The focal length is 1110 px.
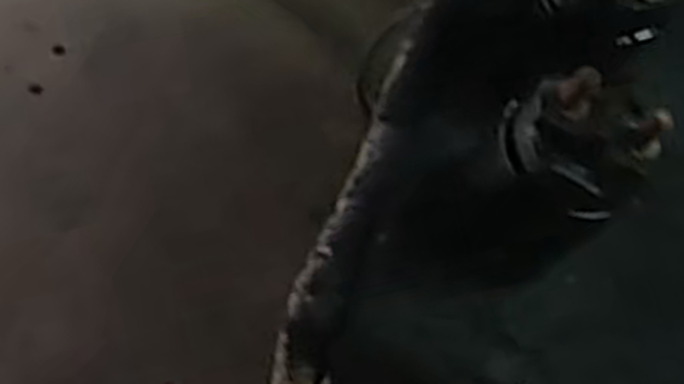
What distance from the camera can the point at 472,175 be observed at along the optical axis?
0.425 m

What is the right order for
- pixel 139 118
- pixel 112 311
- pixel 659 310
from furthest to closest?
pixel 139 118 → pixel 112 311 → pixel 659 310

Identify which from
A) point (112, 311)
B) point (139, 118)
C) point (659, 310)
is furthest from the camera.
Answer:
point (139, 118)

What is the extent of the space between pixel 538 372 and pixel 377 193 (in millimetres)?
88

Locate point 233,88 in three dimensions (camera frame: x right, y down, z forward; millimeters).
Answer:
(-145, -138, 1480)

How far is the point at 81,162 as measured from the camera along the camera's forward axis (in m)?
1.441

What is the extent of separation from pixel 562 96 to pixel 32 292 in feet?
3.622

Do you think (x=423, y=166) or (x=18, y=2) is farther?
(x=18, y=2)

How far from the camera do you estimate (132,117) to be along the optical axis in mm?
1476

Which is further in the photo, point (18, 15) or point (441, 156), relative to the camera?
point (18, 15)

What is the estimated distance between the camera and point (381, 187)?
421mm

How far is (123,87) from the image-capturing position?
4.904 ft

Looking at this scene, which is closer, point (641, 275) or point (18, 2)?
point (641, 275)

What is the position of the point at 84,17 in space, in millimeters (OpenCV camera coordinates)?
(-364, -247, 1552)

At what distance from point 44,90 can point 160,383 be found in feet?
1.530

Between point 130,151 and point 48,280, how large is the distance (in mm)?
208

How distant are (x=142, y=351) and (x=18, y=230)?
241 mm

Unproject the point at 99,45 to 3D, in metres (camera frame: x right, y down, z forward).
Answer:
(-0.338, -0.204, 1.528)

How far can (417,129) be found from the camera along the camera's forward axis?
1.440 feet

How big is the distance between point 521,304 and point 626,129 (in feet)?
0.274

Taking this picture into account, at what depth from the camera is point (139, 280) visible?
1.357 metres

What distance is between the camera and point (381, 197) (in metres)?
0.418

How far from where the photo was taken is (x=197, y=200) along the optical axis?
1.406 m
